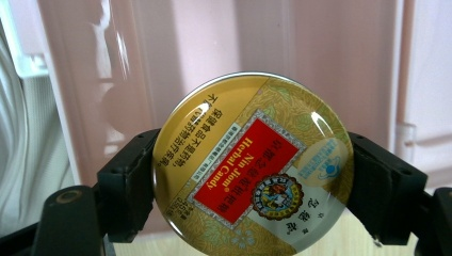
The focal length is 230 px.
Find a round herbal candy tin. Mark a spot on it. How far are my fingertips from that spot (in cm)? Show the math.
Where the fingertips would meet: at (243, 141), depth ≈ 11.2 cm
Round herbal candy tin: at (253, 157), depth ≈ 6.8 cm
Forward = object depth − fingertip depth = 6.8 − 11.2 = -4.4 cm
Right of the fingertips ≈ -0.1 cm
Down from the fingertips ≈ 0.2 cm
Total distance = √(forward² + right² + down²) = √((-4.4)² + (-0.1)² + 0.2²) = 4.4 cm
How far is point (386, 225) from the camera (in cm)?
6.3
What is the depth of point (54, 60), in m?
0.211
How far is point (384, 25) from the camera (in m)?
0.230
